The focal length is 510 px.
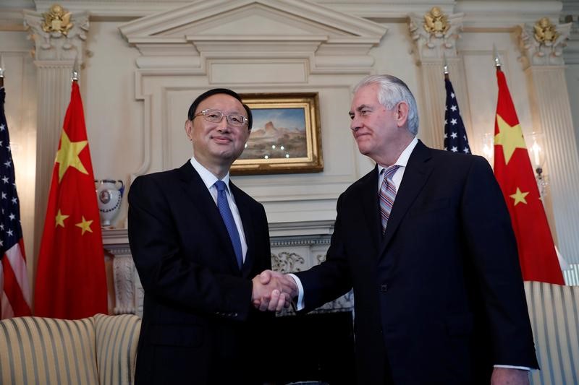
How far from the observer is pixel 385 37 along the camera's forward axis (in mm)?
5254

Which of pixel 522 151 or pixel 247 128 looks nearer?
pixel 247 128

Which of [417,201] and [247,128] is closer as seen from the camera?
[417,201]

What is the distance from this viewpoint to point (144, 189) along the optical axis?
2.03 meters

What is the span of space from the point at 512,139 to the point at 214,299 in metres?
3.70

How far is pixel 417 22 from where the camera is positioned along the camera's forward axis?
16.9ft

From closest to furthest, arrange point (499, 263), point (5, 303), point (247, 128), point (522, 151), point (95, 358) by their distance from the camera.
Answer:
point (499, 263) → point (247, 128) → point (95, 358) → point (5, 303) → point (522, 151)

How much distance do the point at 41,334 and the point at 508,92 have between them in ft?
14.0

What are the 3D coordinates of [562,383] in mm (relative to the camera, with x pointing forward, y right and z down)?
(2580, 1382, 970)

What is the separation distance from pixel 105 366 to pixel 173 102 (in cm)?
267

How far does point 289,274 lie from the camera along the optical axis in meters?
2.28

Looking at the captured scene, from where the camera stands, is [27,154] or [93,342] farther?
[27,154]

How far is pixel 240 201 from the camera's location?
2.23 meters

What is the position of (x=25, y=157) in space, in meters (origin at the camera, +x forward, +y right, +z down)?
(4.64, -2.40, -0.32)

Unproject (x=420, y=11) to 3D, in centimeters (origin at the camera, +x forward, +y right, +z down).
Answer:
(524, 135, -186)

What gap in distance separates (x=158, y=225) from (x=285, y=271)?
8.70ft

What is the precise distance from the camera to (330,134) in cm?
488

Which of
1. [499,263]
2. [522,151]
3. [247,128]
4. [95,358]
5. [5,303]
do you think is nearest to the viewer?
[499,263]

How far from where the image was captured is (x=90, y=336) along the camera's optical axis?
9.36 feet

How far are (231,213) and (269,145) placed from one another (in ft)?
8.70

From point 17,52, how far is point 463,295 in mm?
4715

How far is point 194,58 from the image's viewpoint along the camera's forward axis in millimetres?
4871

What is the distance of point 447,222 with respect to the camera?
175 cm
